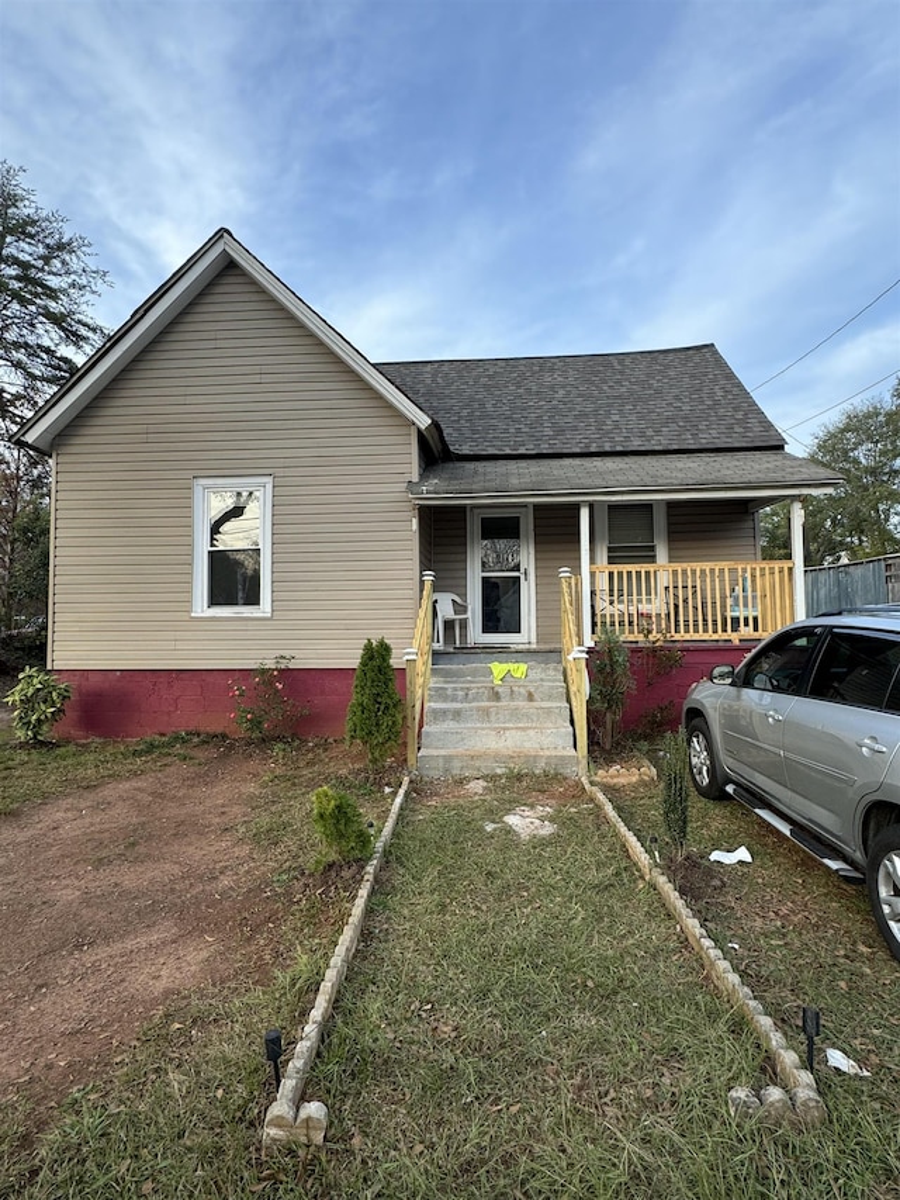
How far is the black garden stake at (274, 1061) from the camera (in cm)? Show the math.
Endpoints: (272, 1028), (277, 1088)
Physical span ≈ 20.5 cm
Span in the image = √((277 − 272)² + (1088 − 1028)²) = 60 px
Focal length ≈ 590 px
Depth = focal length × physical span ÷ span in the image = 590 × 20.5 ÷ 60 = 201.6 cm
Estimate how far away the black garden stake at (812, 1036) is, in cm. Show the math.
Endpoints: (811, 1007), (811, 1073)
Physical span ≈ 23.1 cm
Span in the image = 1073 − 1007 = 66 px
Depth = focal length × physical span ÷ span in the image = 590 × 23.1 ÷ 66 = 206.5 cm
